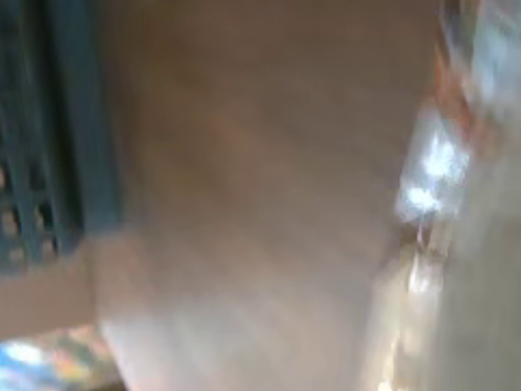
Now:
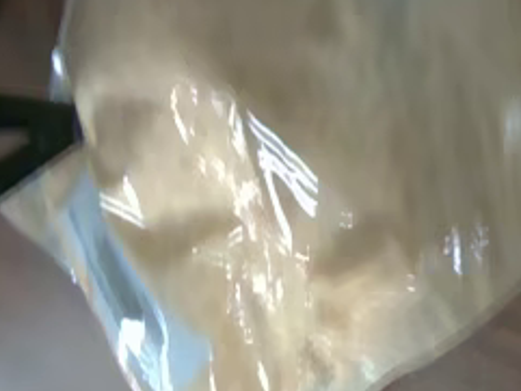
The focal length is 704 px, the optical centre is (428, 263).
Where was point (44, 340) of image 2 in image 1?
[294, 358]
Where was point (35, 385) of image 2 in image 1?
out of view
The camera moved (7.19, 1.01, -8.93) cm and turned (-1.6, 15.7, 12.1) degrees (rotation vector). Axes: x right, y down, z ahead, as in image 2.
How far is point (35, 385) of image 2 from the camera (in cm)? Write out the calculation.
Same point in image 1: out of view, so can't triangulate
Estimated depth ~ 37.6 cm
